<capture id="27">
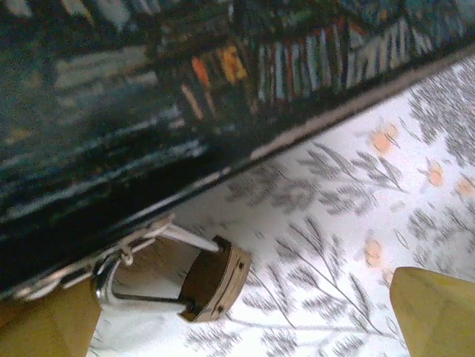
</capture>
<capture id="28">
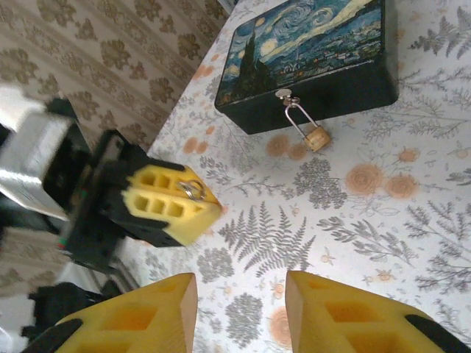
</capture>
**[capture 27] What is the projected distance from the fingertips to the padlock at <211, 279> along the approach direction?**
Approximately 1.5 centimetres.

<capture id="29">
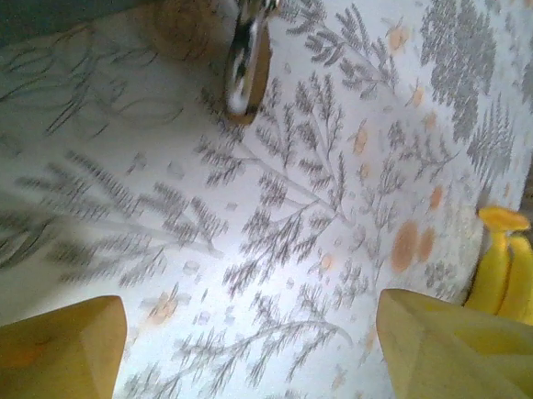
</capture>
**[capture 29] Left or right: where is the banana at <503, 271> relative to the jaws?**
Pretty sure it's right.

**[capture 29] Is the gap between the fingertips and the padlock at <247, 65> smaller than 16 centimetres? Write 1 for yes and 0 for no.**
1

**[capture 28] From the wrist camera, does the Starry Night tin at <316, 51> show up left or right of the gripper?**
right

